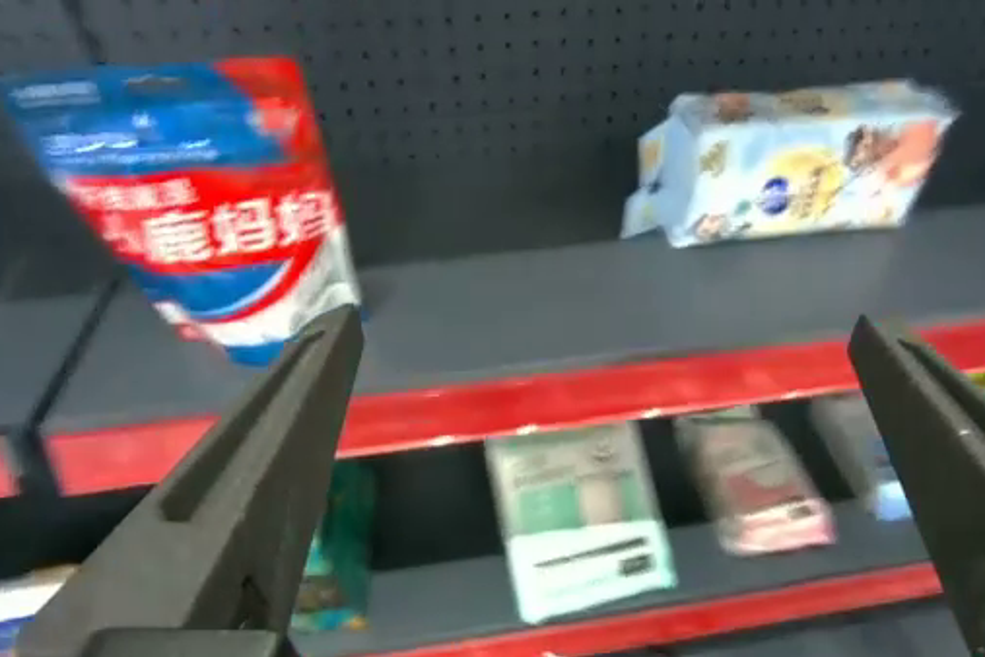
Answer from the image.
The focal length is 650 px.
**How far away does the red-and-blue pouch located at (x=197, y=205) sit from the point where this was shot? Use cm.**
35.8

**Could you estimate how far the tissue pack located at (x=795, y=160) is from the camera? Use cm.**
47.9

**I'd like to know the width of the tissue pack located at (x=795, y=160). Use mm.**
109

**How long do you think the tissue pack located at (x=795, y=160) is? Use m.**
0.237

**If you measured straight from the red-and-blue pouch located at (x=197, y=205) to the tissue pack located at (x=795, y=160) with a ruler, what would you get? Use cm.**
40.1

